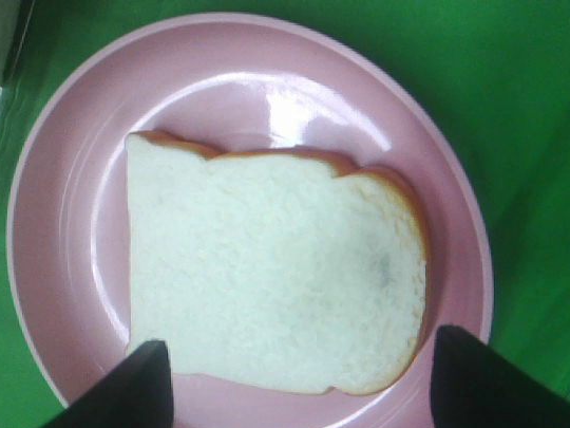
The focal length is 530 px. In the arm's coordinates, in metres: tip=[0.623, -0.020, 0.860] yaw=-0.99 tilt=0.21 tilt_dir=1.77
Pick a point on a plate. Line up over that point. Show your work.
Plate: at (224, 79)
Where the gripper would land: (332, 247)
Gap right in the picture ~ -0.051 m
Gap up in the picture ~ 0.063 m
Picture right, in the arm's axes = (cos(yaw), sin(yaw)) = (cos(-0.99), sin(-0.99)) = (0.549, -0.836)
Picture up, in the arm's axes = (-sin(yaw), cos(yaw)) = (0.836, 0.549)
Move = gap right * picture right + gap up * picture up = -0.051 * (0.549, -0.836) + 0.063 * (0.836, 0.549) = (0.025, 0.077) m
New position = tip + move = (0.623, -0.020) + (0.025, 0.077) = (0.648, 0.057) m
Length of the move = sqrt(0.025**2 + 0.077**2) = 0.081 m
Lined up to begin with (within 0.02 m)? 0.081 >= 0.02, so no
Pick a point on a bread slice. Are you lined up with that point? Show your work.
Bread slice: at (278, 270)
Where the gripper would land: (332, 247)
Gap right in the picture ~ -0.022 m
Gap up in the picture ~ -0.010 m
Picture right, in the arm's axes = (cos(yaw), sin(yaw)) = (cos(-0.99), sin(-0.99)) = (0.549, -0.836)
Picture up, in the arm's axes = (-sin(yaw), cos(yaw)) = (0.836, 0.549)
Move = gap right * picture right + gap up * picture up = -0.022 * (0.549, -0.836) + (-0.010) * (0.836, 0.549) = (-0.020, 0.013) m
New position = tip + move = (0.623, -0.020) + (-0.020, 0.013) = (0.603, -0.007) m
Length of the move = sqrt((-0.020)**2 + 0.013**2) = 0.024 m
Lined up (within 0.02 m)? 0.024 >= 0.02, so no
